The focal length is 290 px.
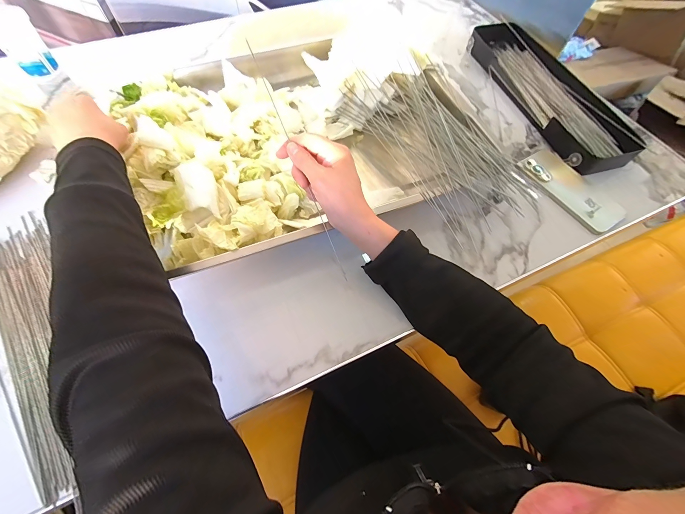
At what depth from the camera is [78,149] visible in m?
0.284

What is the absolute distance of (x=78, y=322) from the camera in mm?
187

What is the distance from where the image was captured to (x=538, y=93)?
565mm

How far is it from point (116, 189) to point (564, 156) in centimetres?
62.3

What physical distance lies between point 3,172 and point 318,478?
635 mm

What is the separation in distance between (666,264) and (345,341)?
1018 millimetres

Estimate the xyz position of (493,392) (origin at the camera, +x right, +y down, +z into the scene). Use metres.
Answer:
(0.168, 0.151, 0.322)

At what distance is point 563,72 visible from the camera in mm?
556

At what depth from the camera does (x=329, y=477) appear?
1.442 ft

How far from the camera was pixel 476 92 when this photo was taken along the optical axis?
57.0 cm

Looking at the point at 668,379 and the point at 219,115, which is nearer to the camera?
the point at 219,115

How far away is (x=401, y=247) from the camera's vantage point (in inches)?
13.75

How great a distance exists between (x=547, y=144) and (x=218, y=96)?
1.836 feet

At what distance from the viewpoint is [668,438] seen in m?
0.202

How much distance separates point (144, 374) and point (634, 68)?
2.433m

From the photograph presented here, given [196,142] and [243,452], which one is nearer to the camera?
[243,452]

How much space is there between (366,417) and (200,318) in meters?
0.347

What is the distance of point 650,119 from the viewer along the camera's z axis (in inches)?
50.93

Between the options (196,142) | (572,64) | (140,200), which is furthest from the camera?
(572,64)

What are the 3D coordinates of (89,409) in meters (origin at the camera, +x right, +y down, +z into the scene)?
(-0.148, 0.090, 0.170)

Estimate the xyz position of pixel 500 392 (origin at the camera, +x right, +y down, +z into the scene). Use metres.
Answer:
(0.173, 0.148, 0.318)

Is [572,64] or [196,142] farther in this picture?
[572,64]

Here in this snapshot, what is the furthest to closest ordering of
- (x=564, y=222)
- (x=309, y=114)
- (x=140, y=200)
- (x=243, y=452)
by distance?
(x=309, y=114)
(x=564, y=222)
(x=140, y=200)
(x=243, y=452)
